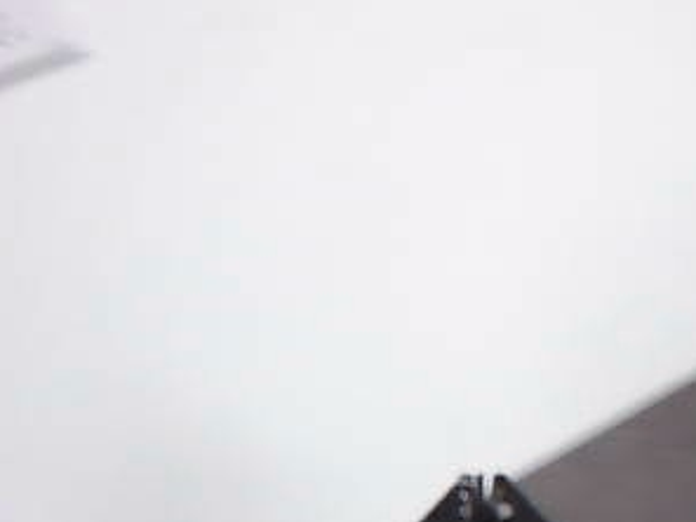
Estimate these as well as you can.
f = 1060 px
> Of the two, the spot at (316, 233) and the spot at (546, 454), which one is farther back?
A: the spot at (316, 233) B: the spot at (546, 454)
B
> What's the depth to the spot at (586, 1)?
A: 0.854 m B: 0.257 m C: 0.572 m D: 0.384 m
A
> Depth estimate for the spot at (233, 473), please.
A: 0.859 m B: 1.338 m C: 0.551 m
A
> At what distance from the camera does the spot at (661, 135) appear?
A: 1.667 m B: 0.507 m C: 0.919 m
C
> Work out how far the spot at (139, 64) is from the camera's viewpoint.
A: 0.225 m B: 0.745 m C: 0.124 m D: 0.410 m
B
